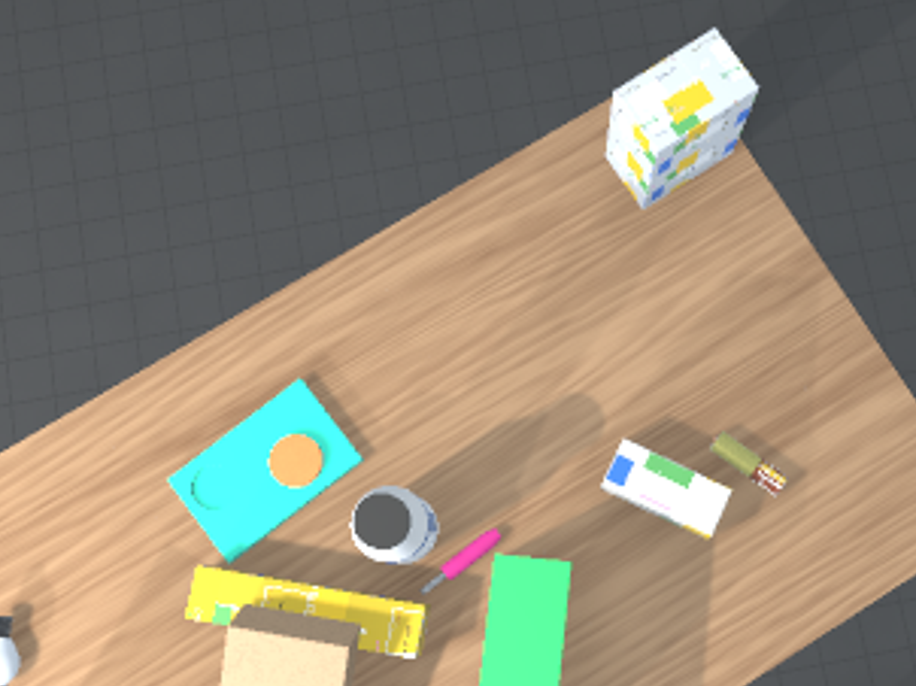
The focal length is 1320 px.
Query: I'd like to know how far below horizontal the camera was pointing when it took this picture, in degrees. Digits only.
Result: 79
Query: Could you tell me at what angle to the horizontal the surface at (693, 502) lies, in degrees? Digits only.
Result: 0
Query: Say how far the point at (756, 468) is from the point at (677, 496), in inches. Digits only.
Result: 2.2
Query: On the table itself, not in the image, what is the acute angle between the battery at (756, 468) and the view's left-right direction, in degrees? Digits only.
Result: 37
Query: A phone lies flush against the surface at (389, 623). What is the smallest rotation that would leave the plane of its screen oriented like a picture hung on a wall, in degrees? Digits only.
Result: 90
